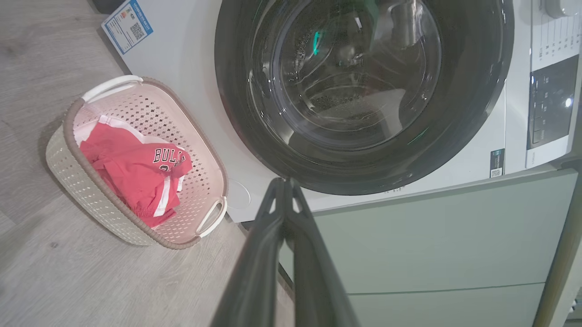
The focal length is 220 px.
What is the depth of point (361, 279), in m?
0.770
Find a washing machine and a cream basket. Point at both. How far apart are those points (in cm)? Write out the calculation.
Washing machine: at (380, 99), depth: about 43.3 cm
Cream basket: at (132, 98), depth: about 42.9 cm
Gap in the image plane: about 48.8 cm
Depth gap = 43.3 - 42.9 = 0.4 cm
Total distance = sqrt(gap in the image plane^2 + depth gap^2) = sqrt(48.8^2 + 0.4^2) = 48.8 cm
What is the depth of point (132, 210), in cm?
41.6
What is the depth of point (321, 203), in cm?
59.3
